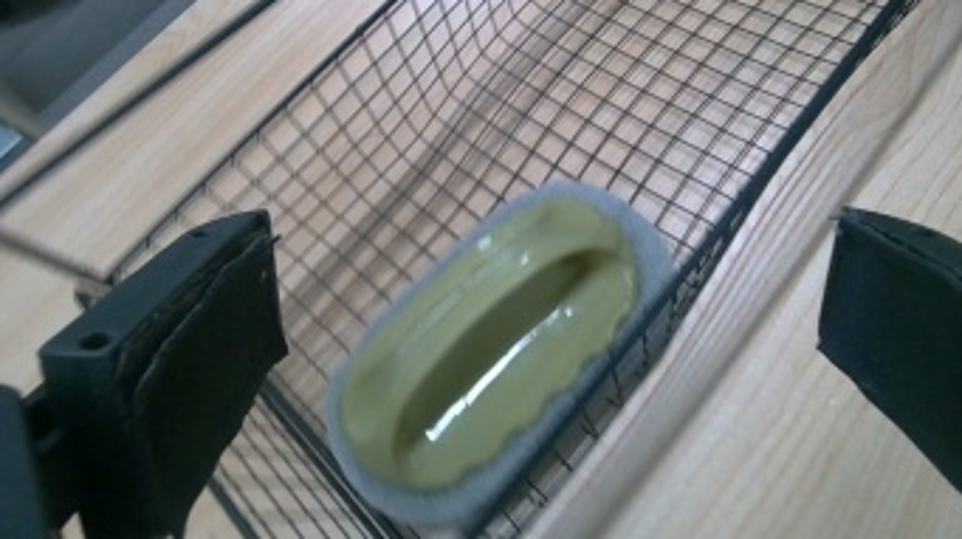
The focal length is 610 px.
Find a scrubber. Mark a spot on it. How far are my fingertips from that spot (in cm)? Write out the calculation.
Where the fingertips would meet: at (535, 241), depth ≈ 11.4 cm
Scrubber: at (489, 340), depth ≈ 19.6 cm
Ahead = object depth − fingertip depth = 19.6 − 11.4 = 8.2 cm
Right of the fingertips ≈ -0.8 cm
Down from the fingertips ≈ 3.7 cm
Straight-line distance = √(ahead² + right² + down²) = √(8.2² + (-0.8)² + 3.7²) = 9.0 cm
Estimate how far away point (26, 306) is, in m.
0.305
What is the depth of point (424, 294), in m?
0.208
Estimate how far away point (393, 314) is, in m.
0.208
